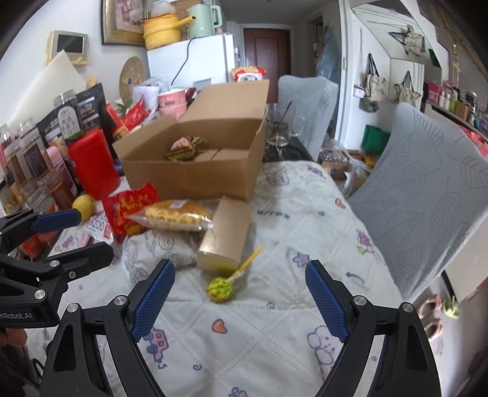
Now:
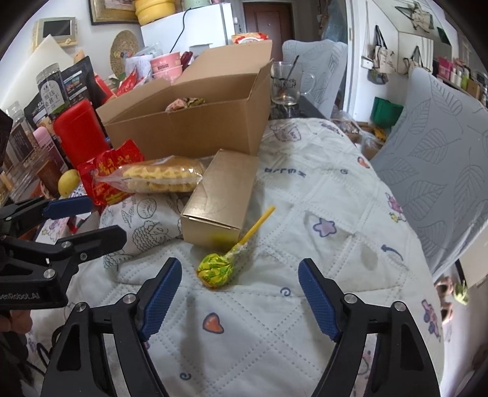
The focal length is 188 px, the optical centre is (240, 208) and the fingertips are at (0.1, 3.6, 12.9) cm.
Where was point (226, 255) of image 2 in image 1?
[228, 278]
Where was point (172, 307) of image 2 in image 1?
[187, 316]
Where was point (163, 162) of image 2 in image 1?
[180, 207]
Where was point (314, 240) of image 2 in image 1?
[292, 268]
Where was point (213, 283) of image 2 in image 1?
[219, 298]
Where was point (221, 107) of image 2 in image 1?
[225, 163]
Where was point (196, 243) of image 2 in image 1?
[205, 269]
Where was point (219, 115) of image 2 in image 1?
[223, 169]
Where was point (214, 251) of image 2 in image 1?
[219, 276]
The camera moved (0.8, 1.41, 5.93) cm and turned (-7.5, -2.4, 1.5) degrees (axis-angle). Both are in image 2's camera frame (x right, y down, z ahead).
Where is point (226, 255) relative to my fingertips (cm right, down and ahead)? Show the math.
In image 1: (228, 278)
Lens distortion: small
Corrected for the turn = (228, 278) rotated by (7.5, 2.4, -1.5) degrees = (238, 251)
Shift in x = 238 - 226 = 12 px
Pixels from centre = 238 - 240 = -2 px
Depth = (focal length * move right - pixels from centre * move ahead) / shift = (188 * 0.8 - (-2) * 5.93) / 12 = (150.4 - (-11.86)) / 12 = 162.26 / 12 = 13.5 cm
Right of the camera = (x - centre x) * depth / focal length = (226 - 240) * 13.5 / 188 = -1.0 cm
Down from the camera = (y - centre y) * depth / focal length = (255 - 208) * 13.5 / 188 = 3.4 cm
Offset = (right, down, depth) - fingertips = (-1.0, 3.4, 13.5) - (0.1, 3.6, 12.9) = (-1.1, -0.2, 0.6) cm
Would closing now pinch that exact spot? maybe
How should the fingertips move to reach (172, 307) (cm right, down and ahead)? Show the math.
In image 1: (187, 316)
Lens distortion: noticeable, but triangulation still works here
Corrected for the turn = (187, 316) rotated by (7.5, 2.4, -1.5) degrees = (201, 286)
Shift in x = 201 - 172 = 29 px
Pixels from centre = 201 - 240 = -39 px
Depth = (focal length * move right - pixels from centre * move ahead) / shift = (188 * 0.8 - (-39) * 5.93) / 29 = (150.4 - (-231.27)) / 29 = 381.67 / 29 = 13.2 cm
Right of the camera ~ -5.5 cm
Down from the camera ~ 8.2 cm
Offset = (right, down, depth) - fingertips = (-5.5, 8.2, 13.2) - (0.1, 3.6, 12.9) = (-5.6, 4.6, 0.3) cm
Would closing now pinch that exact spot? no
